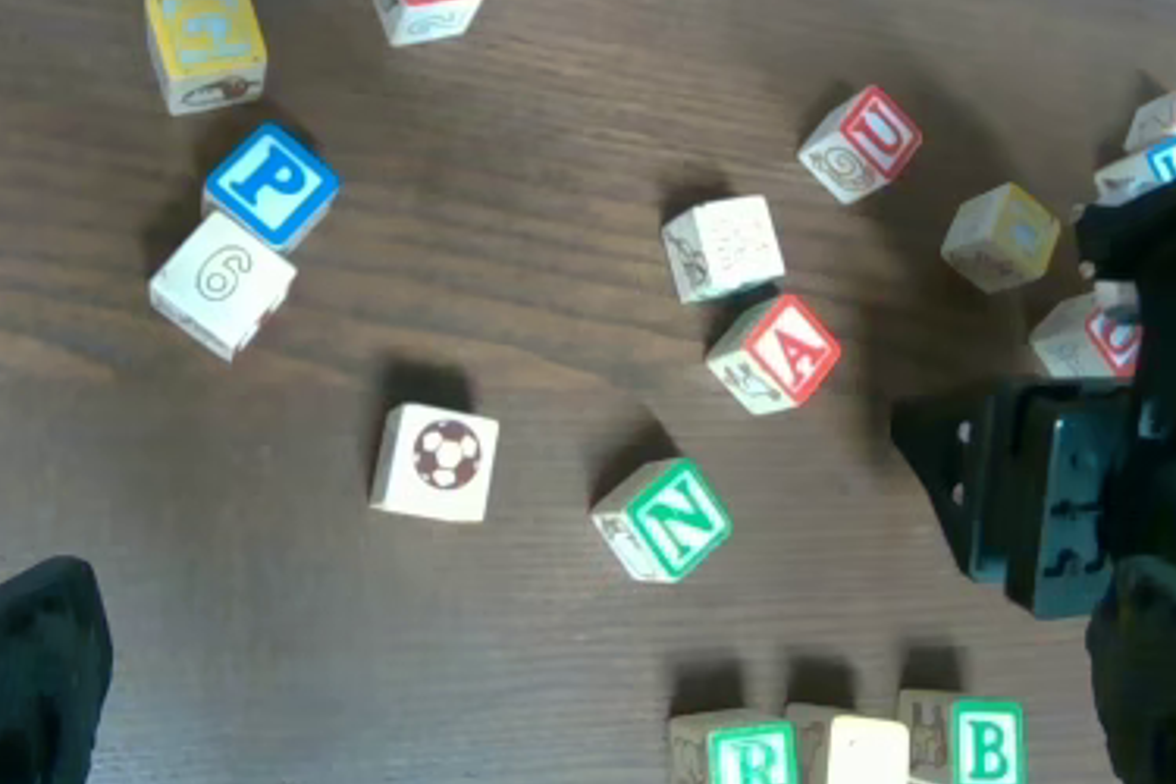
If the robot picked up the pale cube at [867, 142], it would carry it to the white-faced cube at [224, 277] by moving it to the left in the frame.
The horizontal direction the pale block at [440, 443] must move in the image to reach the white-faced cube at [224, 277] is left.
Sliding the pale block at [440, 443] over to the white-faced cube at [224, 277] would move it in the image in this vertical direction: up.
The way the pale cube at [867, 142] must go, vertically in the frame, to land at the white-faced cube at [224, 277] is down.
